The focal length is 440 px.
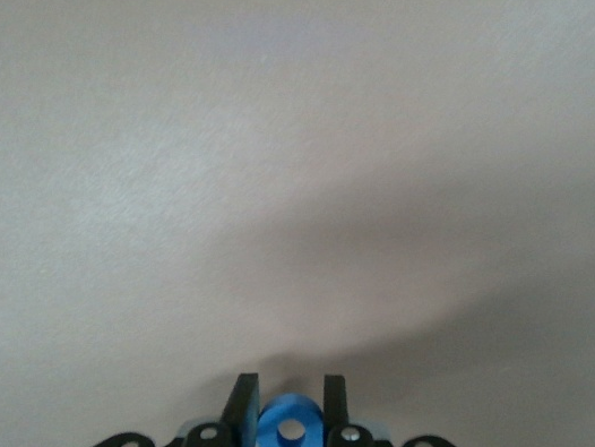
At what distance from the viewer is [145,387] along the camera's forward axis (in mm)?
183

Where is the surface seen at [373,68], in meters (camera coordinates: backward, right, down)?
(-0.173, 0.030, -0.061)

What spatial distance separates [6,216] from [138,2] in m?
0.10

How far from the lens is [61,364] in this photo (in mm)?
185

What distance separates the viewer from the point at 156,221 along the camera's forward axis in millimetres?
180

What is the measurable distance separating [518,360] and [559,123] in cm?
9.8

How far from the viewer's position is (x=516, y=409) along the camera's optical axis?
0.18 metres

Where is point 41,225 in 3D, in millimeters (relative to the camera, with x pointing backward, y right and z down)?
(-182, -104, 1)

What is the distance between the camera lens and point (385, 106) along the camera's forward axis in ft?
0.57

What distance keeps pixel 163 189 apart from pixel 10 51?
3.13 inches

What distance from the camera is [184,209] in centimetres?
17.9

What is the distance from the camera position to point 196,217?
179 mm

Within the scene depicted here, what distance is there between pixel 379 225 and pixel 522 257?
0.06m

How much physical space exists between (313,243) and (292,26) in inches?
3.36

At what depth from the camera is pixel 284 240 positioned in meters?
0.18

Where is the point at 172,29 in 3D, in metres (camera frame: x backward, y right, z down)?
(-0.176, -0.049, -0.075)

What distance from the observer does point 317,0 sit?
0.17 metres

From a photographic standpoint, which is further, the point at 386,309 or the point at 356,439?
the point at 386,309

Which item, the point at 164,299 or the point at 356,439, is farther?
the point at 164,299

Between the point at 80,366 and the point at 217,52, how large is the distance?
0.14 meters

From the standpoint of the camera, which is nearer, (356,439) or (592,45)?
(356,439)
